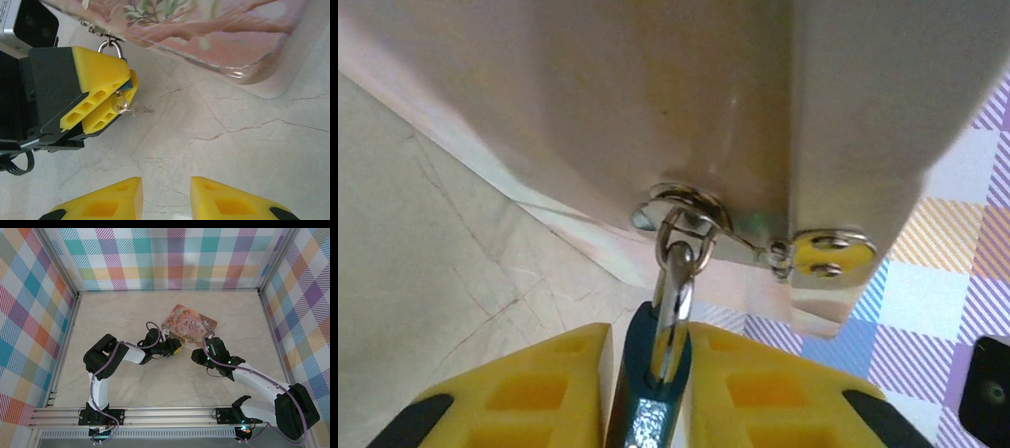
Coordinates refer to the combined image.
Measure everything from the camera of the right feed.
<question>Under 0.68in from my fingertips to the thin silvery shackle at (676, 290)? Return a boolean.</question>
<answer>false</answer>
